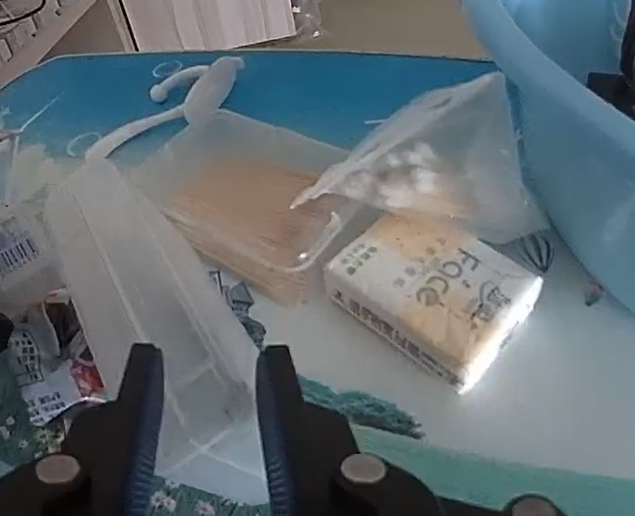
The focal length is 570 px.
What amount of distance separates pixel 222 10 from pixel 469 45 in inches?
24.37

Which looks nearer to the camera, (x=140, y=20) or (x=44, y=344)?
(x=44, y=344)

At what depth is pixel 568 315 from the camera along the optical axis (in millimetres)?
201

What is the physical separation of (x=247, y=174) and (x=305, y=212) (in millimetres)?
35

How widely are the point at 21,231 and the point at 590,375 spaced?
0.219 m

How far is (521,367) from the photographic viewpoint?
19.0cm

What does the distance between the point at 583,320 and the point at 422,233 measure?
0.072 metres

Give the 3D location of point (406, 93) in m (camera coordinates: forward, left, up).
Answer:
(0.301, -0.051, 0.088)

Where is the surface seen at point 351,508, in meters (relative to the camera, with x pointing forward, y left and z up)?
(0.079, -0.006, -0.037)

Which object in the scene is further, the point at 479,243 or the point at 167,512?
the point at 479,243

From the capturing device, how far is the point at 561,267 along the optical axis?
0.216 m

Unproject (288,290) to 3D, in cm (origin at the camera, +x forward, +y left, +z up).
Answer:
(22.1, 1.1, -1.2)

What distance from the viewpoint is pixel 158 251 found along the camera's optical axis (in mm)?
163

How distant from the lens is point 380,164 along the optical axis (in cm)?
17.5

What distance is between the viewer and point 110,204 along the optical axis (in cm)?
17.4

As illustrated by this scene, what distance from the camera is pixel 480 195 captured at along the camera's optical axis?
0.590 ft

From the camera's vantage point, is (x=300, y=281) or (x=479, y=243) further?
(x=300, y=281)

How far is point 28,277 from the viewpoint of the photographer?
0.198 m

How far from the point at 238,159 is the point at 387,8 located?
4.611 ft

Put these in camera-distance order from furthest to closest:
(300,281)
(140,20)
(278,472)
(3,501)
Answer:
(140,20)
(300,281)
(278,472)
(3,501)

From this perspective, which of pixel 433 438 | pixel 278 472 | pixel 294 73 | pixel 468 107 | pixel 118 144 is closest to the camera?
pixel 278 472

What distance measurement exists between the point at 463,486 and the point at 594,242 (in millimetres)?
92

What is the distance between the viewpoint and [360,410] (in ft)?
0.609
